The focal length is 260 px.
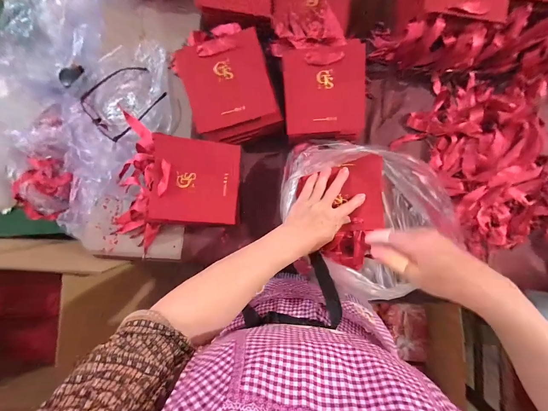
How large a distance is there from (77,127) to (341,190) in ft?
1.783

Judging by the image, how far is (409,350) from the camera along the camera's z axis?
3.331 ft

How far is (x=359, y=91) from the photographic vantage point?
0.443 m

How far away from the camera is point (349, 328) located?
37.6 cm

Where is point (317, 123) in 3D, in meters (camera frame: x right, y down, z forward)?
(0.080, -0.150, 0.467)

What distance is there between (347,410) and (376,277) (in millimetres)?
319

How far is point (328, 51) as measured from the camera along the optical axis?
0.441m

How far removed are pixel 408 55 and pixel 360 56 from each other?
0.436 ft

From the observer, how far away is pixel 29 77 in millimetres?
697

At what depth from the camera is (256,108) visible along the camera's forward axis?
44.6cm

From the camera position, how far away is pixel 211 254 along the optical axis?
20.49 inches

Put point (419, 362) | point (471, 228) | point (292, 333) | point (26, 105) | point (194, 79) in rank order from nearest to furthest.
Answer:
point (292, 333), point (194, 79), point (471, 228), point (26, 105), point (419, 362)

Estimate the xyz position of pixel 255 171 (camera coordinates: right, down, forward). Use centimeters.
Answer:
(-3.9, -7.0, 53.1)

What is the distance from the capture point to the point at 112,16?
1.975 ft

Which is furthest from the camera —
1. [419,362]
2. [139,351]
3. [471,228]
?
[419,362]

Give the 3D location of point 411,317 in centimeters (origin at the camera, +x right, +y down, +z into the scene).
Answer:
(55.0, 44.9, 102.6)

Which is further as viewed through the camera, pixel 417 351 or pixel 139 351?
pixel 417 351

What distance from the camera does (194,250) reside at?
0.508m

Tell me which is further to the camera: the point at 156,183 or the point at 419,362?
the point at 419,362

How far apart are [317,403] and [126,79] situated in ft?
2.067

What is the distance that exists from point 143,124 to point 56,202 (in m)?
0.372

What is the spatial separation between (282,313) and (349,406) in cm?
19.2
